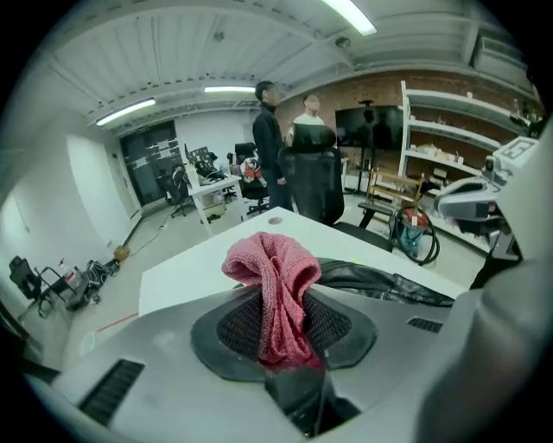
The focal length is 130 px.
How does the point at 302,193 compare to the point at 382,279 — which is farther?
the point at 302,193

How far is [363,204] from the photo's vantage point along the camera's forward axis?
0.83m

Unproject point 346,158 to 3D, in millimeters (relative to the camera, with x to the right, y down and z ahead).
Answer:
(1368, -1273, 2376)

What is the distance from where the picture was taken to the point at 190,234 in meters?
1.93

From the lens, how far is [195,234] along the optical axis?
1.92 m

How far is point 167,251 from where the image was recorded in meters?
1.60

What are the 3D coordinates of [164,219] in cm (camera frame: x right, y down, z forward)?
(-272.6, -3.2, 252.8)

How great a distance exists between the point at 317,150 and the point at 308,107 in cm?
108.2

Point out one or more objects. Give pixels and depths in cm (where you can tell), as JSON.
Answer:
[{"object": "cloth", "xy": [276, 299]}, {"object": "backpack", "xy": [381, 283], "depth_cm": 17.0}]

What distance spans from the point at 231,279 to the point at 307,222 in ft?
1.01

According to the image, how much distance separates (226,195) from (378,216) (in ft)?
10.17

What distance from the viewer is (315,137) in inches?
25.71

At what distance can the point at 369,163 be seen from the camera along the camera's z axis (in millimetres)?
1948

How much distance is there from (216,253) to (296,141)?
0.62 metres

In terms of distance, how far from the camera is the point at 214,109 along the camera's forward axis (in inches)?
115.44

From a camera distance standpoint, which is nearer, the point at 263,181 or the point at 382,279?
the point at 382,279

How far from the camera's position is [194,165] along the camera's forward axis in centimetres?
123.7

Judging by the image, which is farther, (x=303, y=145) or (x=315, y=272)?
(x=303, y=145)
